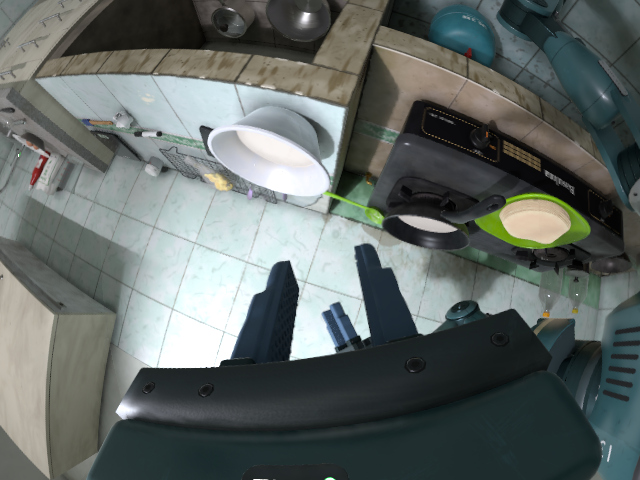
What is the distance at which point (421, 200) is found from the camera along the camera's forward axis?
26.44 inches

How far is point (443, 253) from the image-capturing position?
94.5 centimetres

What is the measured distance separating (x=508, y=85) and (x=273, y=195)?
0.775 m

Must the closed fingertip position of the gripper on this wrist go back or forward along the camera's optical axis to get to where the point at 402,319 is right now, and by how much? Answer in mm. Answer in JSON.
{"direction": "back", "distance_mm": 67}

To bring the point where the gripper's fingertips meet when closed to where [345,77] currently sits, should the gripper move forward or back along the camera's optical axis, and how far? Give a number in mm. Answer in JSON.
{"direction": "forward", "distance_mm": 264}

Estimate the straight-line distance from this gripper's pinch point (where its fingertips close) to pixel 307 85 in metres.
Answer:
0.373

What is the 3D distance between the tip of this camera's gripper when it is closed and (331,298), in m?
0.771

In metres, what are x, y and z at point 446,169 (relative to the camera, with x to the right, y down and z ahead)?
(0.258, -0.144, 0.518)

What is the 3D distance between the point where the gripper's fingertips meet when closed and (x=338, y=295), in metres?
0.773

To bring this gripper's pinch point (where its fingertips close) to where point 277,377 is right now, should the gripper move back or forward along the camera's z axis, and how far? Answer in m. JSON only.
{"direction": "back", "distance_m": 0.092}

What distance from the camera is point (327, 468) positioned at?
36 millimetres

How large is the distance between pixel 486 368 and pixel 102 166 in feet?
4.539

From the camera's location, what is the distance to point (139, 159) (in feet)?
3.046

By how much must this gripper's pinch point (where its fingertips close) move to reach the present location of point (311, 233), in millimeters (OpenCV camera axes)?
(-32, -38, 793)

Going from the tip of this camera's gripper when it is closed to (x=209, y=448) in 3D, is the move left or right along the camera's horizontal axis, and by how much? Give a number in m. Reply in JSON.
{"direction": "left", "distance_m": 0.025}

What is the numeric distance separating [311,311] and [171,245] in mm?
556

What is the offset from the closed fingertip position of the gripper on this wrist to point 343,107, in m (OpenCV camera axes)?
(0.034, -0.223, 0.252)

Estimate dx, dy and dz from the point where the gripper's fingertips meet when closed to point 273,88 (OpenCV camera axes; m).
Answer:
(-0.079, -0.263, 0.255)

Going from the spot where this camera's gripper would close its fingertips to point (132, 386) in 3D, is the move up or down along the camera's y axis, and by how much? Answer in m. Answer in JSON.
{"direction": "down", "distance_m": 0.028}

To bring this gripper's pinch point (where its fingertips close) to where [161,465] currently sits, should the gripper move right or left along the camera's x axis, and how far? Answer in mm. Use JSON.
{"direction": "left", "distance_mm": 36}
